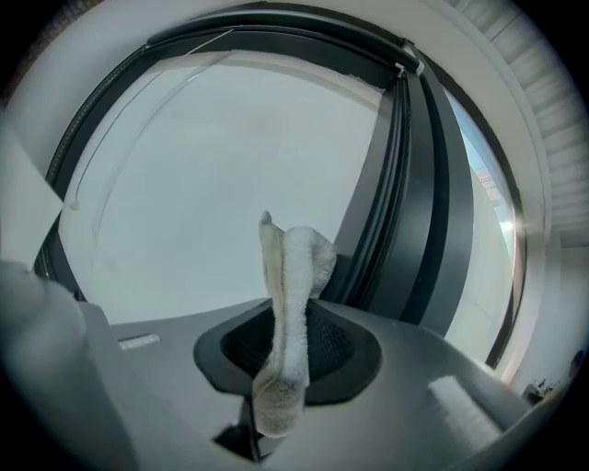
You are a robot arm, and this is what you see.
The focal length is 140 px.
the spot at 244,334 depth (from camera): 6 cm
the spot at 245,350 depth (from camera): 6 cm
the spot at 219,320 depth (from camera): 6 cm
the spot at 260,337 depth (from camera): 8 cm
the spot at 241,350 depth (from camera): 6 cm
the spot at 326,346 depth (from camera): 7 cm
